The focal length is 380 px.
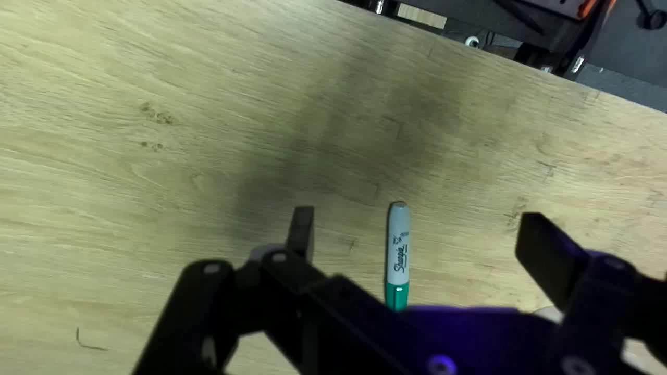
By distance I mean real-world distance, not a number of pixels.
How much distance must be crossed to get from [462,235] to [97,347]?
0.39m

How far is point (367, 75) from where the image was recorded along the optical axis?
0.990ft

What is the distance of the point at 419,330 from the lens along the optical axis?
0.08 m

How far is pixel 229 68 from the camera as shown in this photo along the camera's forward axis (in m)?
0.29

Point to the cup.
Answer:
(550, 312)

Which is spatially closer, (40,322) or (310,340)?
(310,340)

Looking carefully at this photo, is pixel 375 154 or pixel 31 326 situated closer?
pixel 375 154

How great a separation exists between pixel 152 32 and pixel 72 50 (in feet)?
0.19

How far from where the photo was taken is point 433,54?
300 mm

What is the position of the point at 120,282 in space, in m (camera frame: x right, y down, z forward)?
(-0.205, 0.088, 0.363)

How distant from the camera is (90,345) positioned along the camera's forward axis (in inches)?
15.48

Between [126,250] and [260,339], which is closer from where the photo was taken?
[126,250]

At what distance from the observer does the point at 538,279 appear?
0.14m

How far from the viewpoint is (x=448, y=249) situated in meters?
0.39

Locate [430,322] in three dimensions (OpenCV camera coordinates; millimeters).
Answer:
(23, 33, 95)

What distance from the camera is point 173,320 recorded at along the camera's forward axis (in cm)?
9.3

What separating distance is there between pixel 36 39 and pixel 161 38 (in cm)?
8.4

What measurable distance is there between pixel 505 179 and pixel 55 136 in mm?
382
